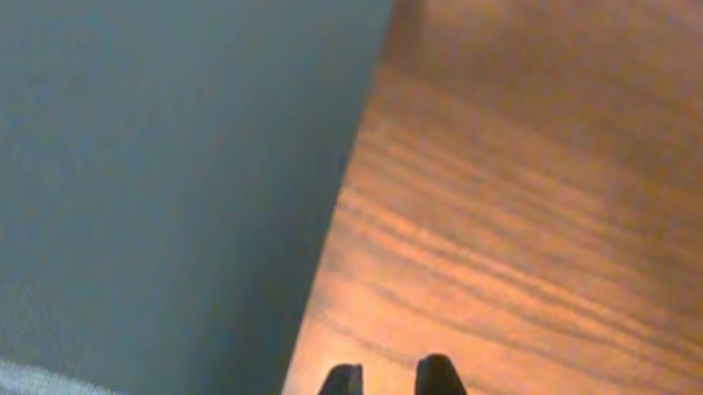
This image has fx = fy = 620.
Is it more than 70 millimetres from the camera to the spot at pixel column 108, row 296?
Yes.

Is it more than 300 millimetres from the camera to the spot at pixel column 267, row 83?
No.

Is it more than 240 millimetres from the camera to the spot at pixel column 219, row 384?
No.

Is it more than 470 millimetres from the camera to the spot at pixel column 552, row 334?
No.

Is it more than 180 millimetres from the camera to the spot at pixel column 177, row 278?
No.

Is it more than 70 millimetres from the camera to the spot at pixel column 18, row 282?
Yes.

